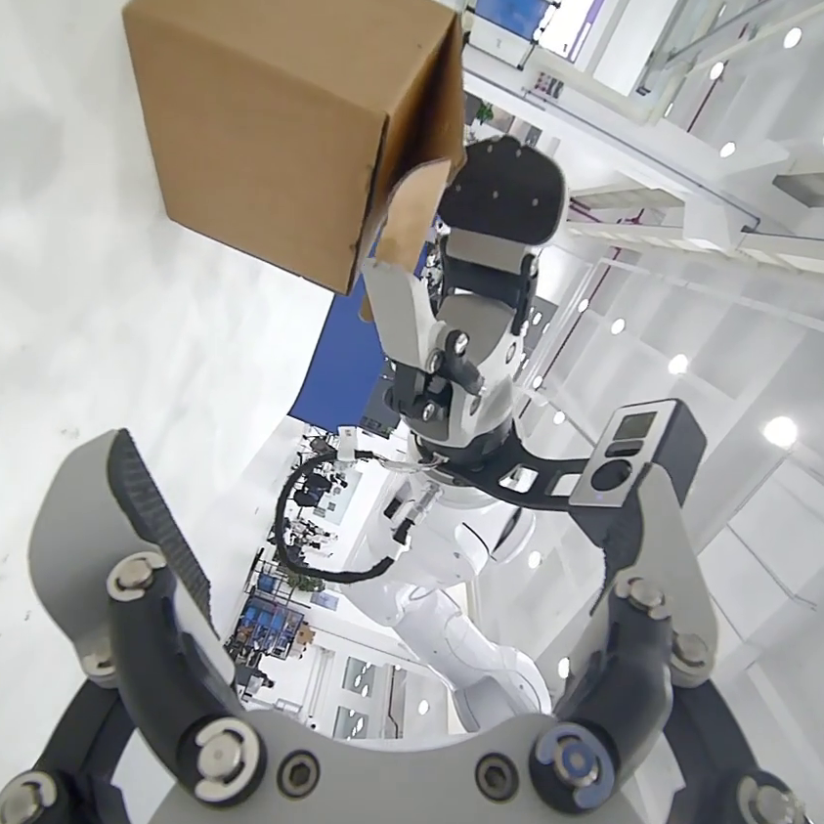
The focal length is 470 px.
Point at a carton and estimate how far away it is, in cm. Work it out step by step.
Position in the image: (267, 109)
Edges: (124, 29), (448, 173)
Size in the image = √((448 - 124)² + (173 - 29)²) = 355 px
Real size ≈ 10.7 cm
Distance from the camera = focal length · real size / size in the image = 470 · 10.7 / 355 = 14.2 cm
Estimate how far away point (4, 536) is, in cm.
16.9
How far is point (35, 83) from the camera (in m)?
0.10
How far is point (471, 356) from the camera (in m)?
0.23
